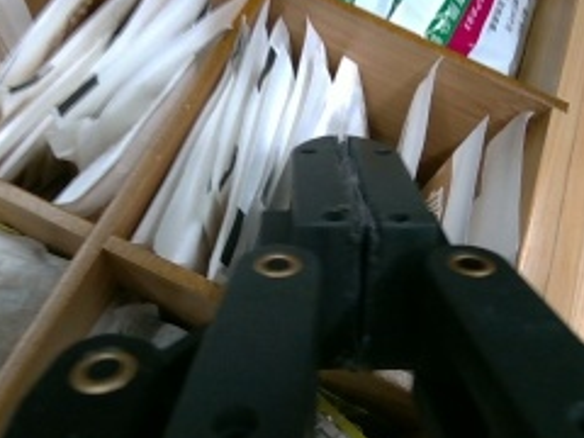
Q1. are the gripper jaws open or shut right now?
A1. shut

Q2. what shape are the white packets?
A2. They're thin, flat and roughly rectangular.

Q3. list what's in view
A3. white packets, wooden divided tray, black gripper

Q4. Judge whether pixel <439, 363> lies more than 4.6 inches away from the camera. Format: JSON
A4. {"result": false}

Q5. What is the direct line distance between the sachets at <264, 135> and pixel <580, 42> (inches)? Format: JSON
A5. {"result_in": 3.3}

Q6. Roughly how far is pixel <439, 363> from pixel <13, 139> in the actual scene (inches)? Format: JSON
A6. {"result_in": 3.4}

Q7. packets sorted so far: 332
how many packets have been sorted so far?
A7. 332 packets

Q8. What's the extra depth of pixel <580, 42> beyond the sachets at <264, 135> (inches)? Format: JSON
A8. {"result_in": 1.0}

